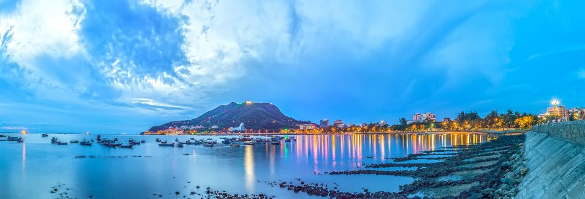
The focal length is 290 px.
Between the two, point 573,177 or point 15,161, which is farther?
point 15,161

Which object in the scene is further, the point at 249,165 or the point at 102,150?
the point at 102,150

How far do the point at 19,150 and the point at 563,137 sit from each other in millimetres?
99837

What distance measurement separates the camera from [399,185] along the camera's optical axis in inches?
869

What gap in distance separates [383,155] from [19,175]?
5009 centimetres

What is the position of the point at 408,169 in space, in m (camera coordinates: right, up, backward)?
(12.67, -7.65, -31.38)

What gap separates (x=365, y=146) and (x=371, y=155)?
27201mm

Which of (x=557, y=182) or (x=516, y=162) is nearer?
(x=557, y=182)

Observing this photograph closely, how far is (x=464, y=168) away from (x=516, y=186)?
52.5 feet

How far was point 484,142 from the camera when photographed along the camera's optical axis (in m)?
65.1

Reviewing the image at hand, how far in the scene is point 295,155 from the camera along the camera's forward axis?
5500cm

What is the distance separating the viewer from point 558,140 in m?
15.0

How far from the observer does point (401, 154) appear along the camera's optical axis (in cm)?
5022

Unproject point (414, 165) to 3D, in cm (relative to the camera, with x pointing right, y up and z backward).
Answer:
(1427, -778, -3378)

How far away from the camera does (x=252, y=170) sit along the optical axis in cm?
3588

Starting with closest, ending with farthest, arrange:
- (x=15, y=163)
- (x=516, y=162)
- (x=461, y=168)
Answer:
(x=516, y=162) → (x=461, y=168) → (x=15, y=163)

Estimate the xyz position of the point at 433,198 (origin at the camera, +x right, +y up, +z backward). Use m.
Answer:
(8.26, -5.79, -16.84)

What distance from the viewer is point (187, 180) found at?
29.5 metres

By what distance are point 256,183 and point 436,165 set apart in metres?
20.0

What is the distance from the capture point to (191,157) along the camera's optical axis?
53438 millimetres

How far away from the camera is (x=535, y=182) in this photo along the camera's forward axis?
10.4 metres

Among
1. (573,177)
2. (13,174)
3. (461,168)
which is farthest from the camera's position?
(13,174)

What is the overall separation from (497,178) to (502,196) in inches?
200
